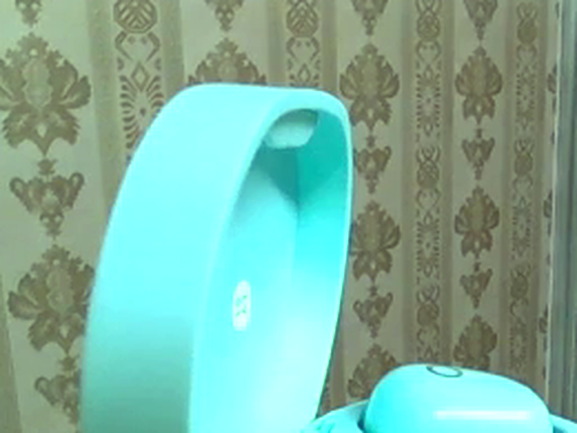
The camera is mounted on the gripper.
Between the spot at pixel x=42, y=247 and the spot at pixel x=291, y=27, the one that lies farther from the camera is the spot at pixel x=291, y=27.
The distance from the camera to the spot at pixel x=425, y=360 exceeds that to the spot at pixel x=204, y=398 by 762 millimetres.
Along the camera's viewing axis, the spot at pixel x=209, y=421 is 83 millimetres out.
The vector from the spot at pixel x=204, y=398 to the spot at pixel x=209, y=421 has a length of 2 millimetres.
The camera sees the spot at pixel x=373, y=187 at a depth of 783 millimetres.
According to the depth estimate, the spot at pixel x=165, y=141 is 67 millimetres from the camera.
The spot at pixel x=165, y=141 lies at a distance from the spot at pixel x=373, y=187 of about 721 millimetres.
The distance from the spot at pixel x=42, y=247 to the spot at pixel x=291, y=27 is 256 millimetres.
